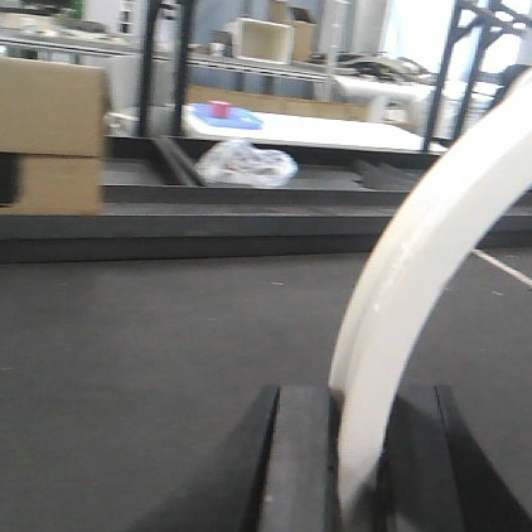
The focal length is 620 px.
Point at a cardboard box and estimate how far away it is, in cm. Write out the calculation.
Pixel: (24, 106)
Opposite edges: (28, 152), (32, 60)
Size in pixels = sqrt((32 - 28)^2 + (152 - 60)^2) = 92 px
Actual size: about 13.5 cm
Depth = focal length * actual size / size in pixels = 620 * 13.5 / 92 = 91.0 cm
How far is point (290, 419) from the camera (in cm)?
10.5
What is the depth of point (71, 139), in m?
0.923
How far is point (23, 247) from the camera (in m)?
0.923
